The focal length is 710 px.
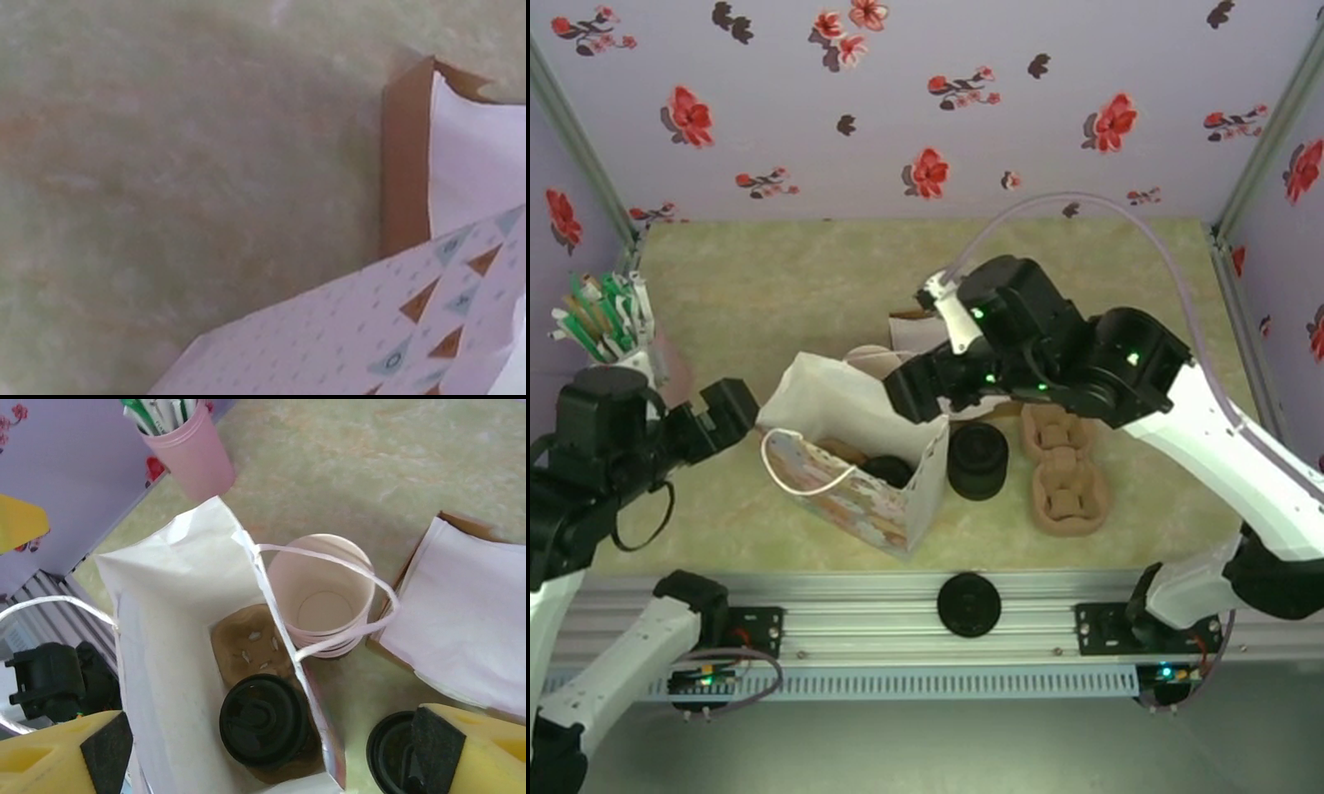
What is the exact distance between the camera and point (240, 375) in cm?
27.6

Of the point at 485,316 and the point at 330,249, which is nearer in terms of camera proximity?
the point at 485,316

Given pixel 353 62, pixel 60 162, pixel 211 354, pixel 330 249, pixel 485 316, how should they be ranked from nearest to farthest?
pixel 485 316
pixel 211 354
pixel 60 162
pixel 330 249
pixel 353 62

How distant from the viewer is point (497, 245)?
0.195 meters

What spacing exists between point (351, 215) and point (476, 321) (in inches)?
12.44

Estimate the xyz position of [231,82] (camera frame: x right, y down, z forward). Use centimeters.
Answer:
(-2.0, -7.4, 47.7)

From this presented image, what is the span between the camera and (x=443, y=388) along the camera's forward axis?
0.504 ft

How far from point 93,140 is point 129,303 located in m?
0.097

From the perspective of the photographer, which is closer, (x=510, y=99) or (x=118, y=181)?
(x=118, y=181)

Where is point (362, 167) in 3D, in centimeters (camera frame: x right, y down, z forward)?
(7.0, -2.0, 50.3)

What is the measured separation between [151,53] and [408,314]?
303mm

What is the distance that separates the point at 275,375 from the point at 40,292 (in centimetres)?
18.0

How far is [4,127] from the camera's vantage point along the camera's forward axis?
0.399 m

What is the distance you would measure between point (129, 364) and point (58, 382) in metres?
0.038

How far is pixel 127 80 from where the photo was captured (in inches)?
17.42

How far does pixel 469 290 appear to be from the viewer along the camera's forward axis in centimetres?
18.7

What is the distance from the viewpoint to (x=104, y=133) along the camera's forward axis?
1.392 feet

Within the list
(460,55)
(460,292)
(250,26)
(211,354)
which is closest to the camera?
(460,292)

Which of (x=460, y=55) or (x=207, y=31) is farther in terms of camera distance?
(x=460, y=55)

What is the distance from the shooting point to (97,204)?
0.408 meters

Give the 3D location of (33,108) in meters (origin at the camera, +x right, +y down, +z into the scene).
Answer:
(-0.128, -0.049, 0.410)

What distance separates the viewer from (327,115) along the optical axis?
19.88 inches

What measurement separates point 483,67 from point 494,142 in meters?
0.097
